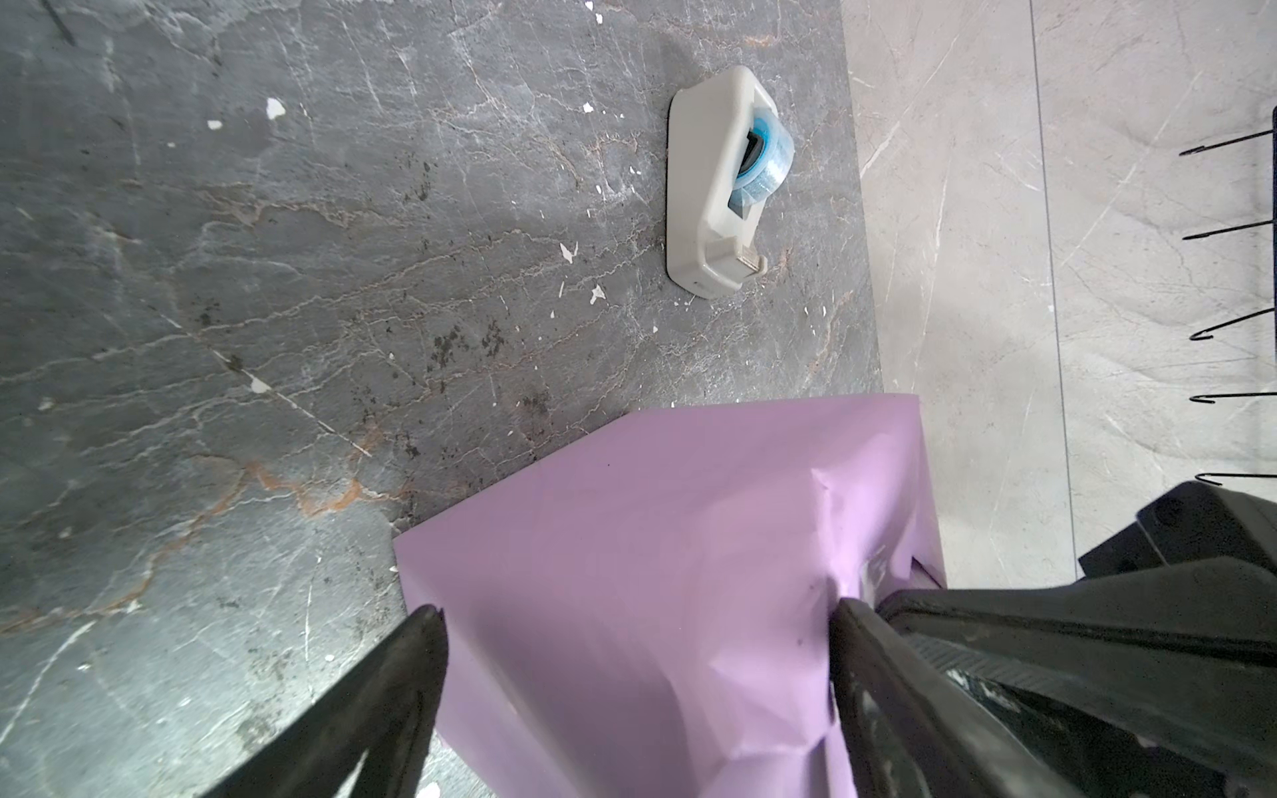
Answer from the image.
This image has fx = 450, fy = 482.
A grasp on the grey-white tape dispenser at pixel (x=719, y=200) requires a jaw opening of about 0.066 m.
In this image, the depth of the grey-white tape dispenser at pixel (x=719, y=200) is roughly 0.255 m.
